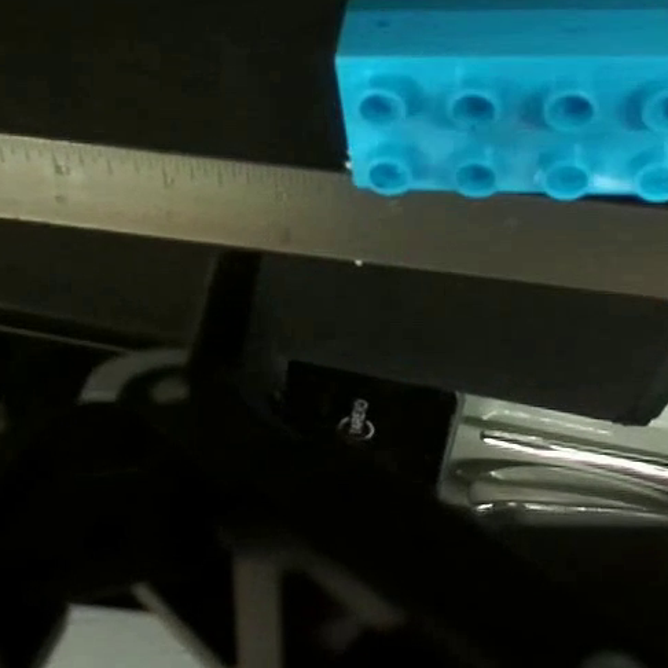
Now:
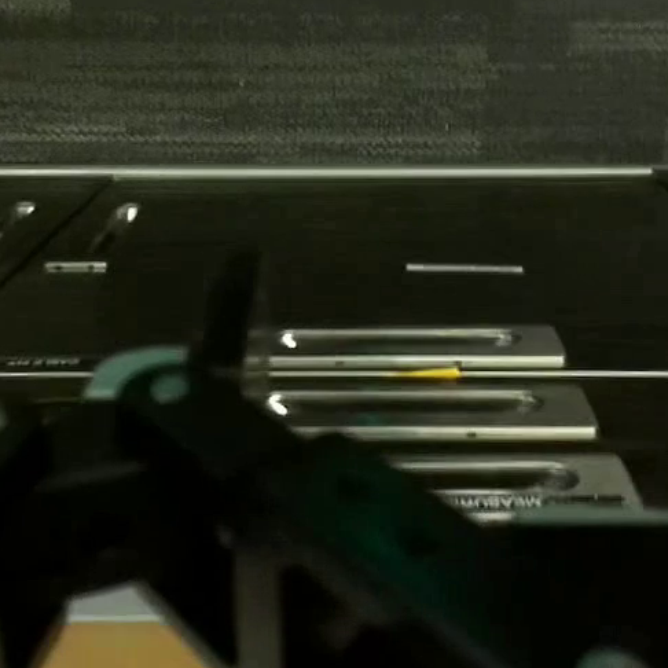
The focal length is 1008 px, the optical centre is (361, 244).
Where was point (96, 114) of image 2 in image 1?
out of view
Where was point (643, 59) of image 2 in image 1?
out of view
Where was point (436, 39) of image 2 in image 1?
out of view
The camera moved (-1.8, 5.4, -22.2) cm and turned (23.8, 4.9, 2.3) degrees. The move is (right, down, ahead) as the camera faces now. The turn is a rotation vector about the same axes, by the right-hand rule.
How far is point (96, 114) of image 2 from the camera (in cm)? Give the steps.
Same point in image 1: out of view, so can't triangulate
Depth by eye ≈ 134.2 cm
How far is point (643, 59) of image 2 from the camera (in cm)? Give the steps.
Same point in image 1: out of view, so can't triangulate
Depth by eye ≈ 130.6 cm
